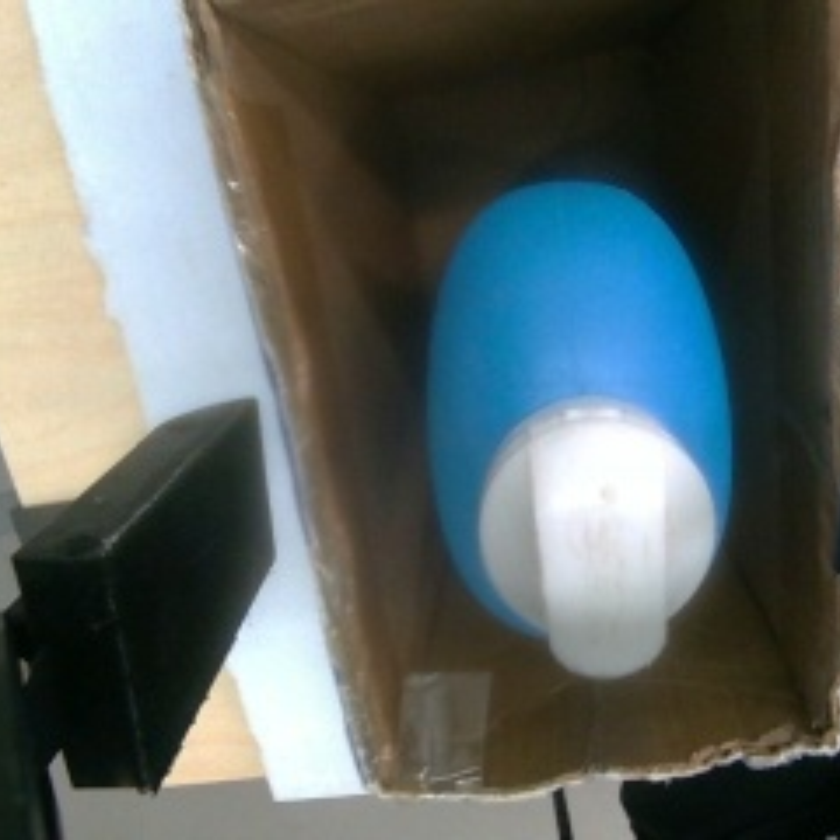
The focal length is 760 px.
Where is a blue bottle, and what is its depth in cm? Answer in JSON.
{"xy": [579, 369], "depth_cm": 11.8}
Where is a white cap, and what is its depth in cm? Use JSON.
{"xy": [593, 540], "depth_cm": 9.9}
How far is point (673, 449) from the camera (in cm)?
10.4
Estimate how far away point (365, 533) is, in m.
0.161
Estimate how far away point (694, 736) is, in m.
0.155
